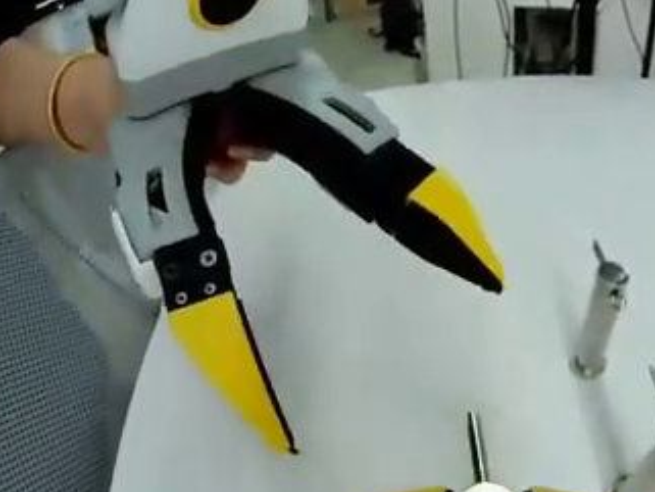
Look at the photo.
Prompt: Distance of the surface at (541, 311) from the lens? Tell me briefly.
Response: The depth of the surface at (541, 311) is 0.207 meters.

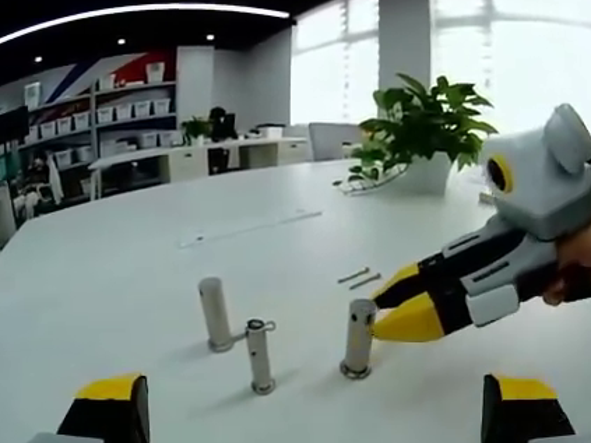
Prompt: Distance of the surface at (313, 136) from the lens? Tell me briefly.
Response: The depth of the surface at (313, 136) is 1.761 meters.

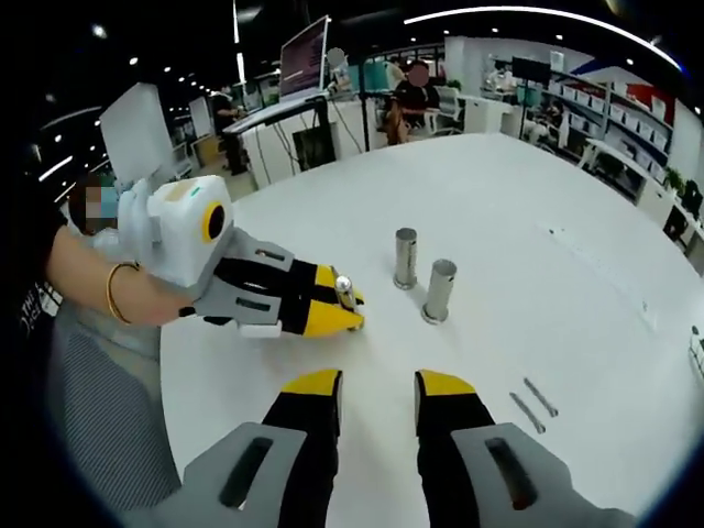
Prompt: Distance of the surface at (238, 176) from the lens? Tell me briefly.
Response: The depth of the surface at (238, 176) is 2.808 meters.

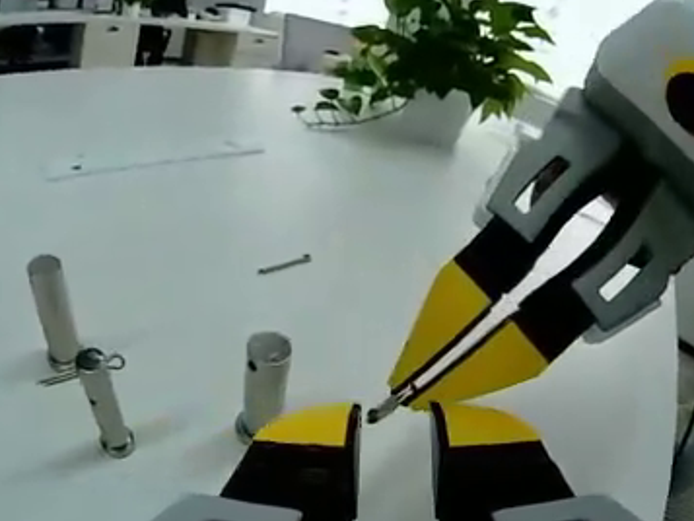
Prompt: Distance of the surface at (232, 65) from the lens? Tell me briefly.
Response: The depth of the surface at (232, 65) is 3.012 meters.

